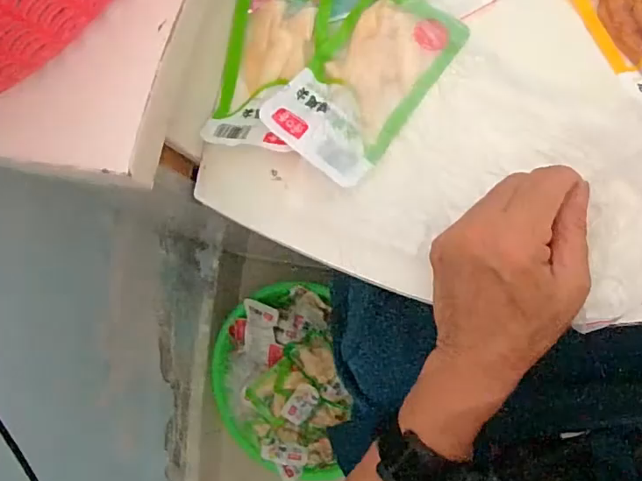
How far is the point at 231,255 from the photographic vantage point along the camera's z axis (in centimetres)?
99.7

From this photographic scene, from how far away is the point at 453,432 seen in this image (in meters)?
0.280

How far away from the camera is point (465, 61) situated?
33.4 cm

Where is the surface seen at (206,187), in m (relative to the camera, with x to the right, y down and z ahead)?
(-0.082, -0.034, 0.372)

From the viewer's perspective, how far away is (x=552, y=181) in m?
0.266

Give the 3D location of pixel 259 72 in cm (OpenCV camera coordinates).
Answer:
(-4.9, -11.6, 37.4)

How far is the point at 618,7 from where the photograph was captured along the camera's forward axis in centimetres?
29.9

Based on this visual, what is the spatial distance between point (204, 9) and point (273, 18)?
0.227ft

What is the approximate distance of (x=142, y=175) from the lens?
0.948 feet

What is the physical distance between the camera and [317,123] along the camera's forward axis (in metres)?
0.345

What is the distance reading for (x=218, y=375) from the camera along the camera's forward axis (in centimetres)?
92.7

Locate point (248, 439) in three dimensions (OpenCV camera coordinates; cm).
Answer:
(-14.2, 33.0, 87.1)

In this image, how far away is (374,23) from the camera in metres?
0.343
